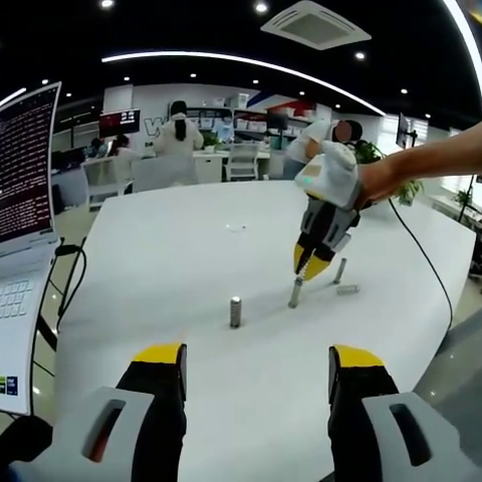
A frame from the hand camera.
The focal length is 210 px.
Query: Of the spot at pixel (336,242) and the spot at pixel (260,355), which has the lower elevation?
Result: spot at pixel (260,355)
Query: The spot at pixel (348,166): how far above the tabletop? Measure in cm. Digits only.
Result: 25.0
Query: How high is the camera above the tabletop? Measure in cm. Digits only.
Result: 26.7
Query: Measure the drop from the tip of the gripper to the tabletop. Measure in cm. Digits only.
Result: 15.9
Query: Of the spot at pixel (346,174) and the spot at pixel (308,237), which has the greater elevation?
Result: spot at pixel (346,174)
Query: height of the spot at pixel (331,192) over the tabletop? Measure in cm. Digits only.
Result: 21.4
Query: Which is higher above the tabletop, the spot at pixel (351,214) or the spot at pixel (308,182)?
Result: spot at pixel (308,182)
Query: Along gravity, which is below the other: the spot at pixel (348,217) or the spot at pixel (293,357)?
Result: spot at pixel (293,357)
